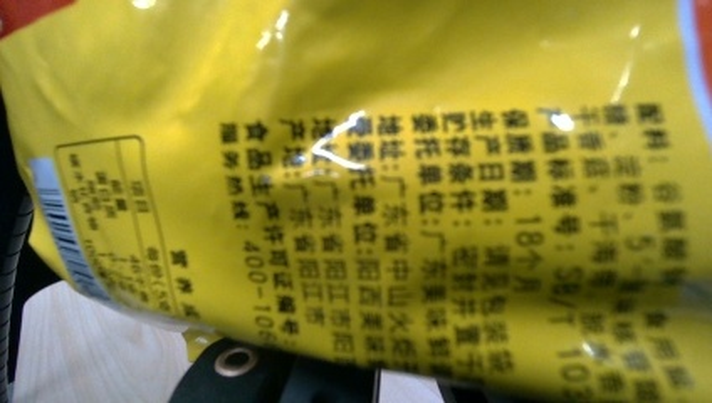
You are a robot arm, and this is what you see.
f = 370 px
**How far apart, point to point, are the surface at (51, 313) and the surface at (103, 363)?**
101 millimeters

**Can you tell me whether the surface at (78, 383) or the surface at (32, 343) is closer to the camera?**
the surface at (78, 383)

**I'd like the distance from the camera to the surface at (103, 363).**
241 millimeters

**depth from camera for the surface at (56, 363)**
245 millimeters

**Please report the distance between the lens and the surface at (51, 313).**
297 millimeters

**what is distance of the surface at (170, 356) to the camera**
240 millimeters

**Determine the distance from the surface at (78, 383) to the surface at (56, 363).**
34 millimeters

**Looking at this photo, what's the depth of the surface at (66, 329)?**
277 millimeters

